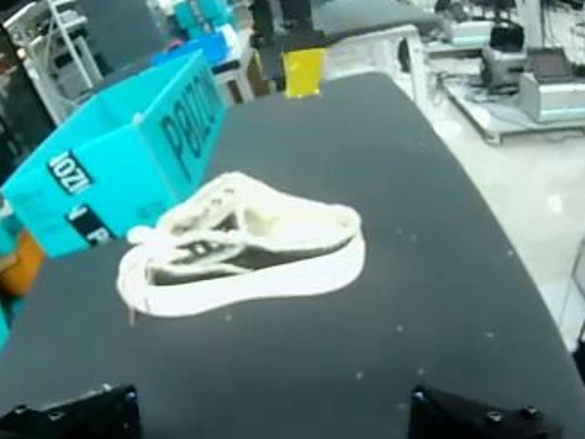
Question: What's the 3D distance pixel column 309, row 382 to pixel column 116, row 136 (millimetres)? No need to be exact.
Answer: Roughly 365 mm in a straight line.

Question: What's the 3D distance pixel column 202, row 343 to pixel column 50, row 115 (millimetres)? No need to be exact.
Answer: Roughly 4406 mm in a straight line.

Question: What's the 3D distance pixel column 539, row 211 to pixel column 453, row 281 (millimetres)? No need to be exact.
Answer: Roughly 1343 mm in a straight line.

Question: How far from the camera would you say pixel column 309, row 382 is (millimetres)? No need to be exact.
Answer: The depth is 280 mm.

Question: How far off is pixel column 202, row 343 from whoever took this picture (millimetres)? No need to be exact.
Answer: 340 mm or so.

